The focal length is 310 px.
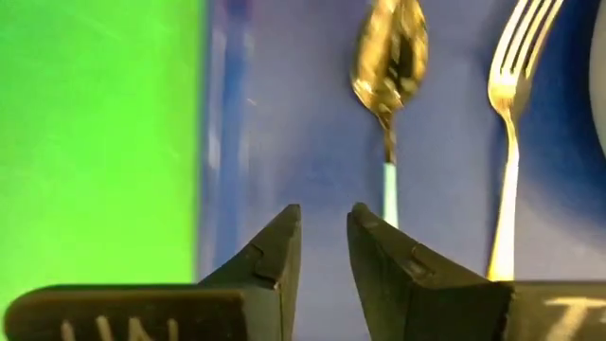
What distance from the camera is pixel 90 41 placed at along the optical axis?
6.79 inches

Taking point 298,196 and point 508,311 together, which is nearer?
point 508,311

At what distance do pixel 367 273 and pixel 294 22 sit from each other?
14.4cm

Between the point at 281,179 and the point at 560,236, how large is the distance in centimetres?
17.0

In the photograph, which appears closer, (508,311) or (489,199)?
(508,311)

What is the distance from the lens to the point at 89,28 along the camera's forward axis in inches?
6.76

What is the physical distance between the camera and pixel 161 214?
18.2 centimetres

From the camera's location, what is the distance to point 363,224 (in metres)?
0.086

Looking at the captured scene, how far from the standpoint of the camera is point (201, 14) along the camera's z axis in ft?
0.552

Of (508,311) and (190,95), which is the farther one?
(190,95)

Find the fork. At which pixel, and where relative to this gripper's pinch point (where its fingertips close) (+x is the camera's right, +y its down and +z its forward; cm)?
(508, 85), offset (10.7, -6.7, 6.4)

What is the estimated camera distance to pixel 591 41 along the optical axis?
0.173 m

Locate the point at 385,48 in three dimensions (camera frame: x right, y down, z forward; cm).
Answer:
(4.6, -6.6, 16.5)

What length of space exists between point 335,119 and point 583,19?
0.150 meters

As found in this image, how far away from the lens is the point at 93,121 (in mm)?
177

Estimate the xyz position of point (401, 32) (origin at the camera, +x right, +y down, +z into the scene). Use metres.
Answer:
(0.053, -0.074, 0.164)

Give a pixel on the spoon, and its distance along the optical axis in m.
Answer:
[388,58], 0.167 m

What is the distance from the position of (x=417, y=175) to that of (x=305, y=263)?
0.275 feet

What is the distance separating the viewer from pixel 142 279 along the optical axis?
0.617 ft
